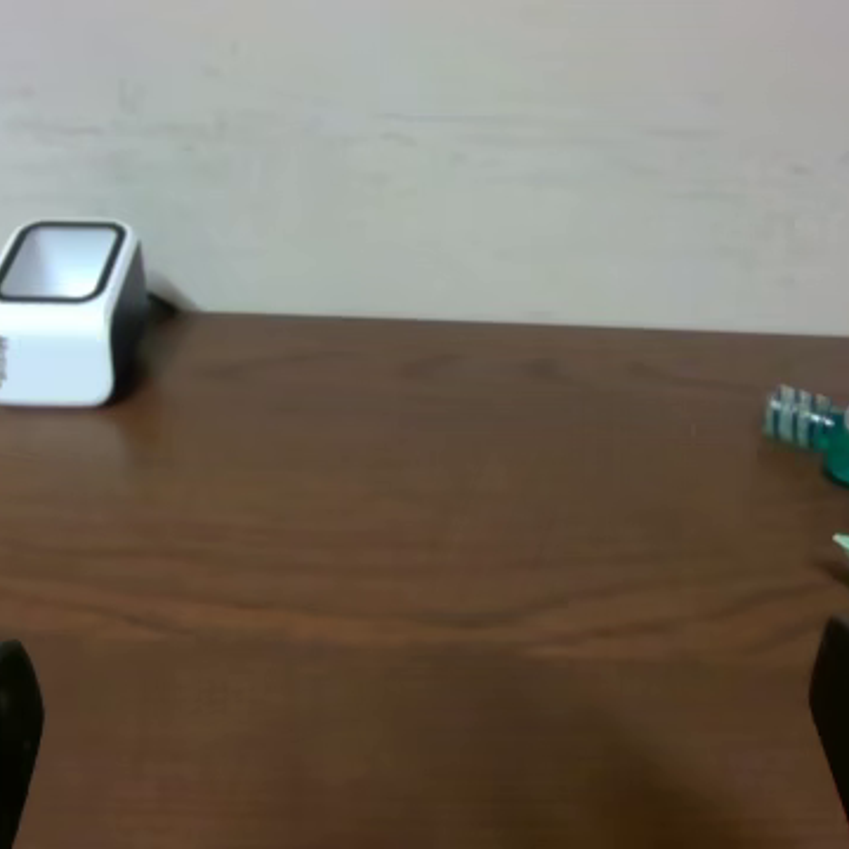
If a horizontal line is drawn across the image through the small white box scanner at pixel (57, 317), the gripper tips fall below it.
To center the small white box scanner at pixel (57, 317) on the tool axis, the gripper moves 21.2 centimeters to the left and 6.1 centimeters down.
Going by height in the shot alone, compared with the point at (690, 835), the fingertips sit higher.
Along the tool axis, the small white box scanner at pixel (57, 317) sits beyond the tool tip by 36.5 centimeters.
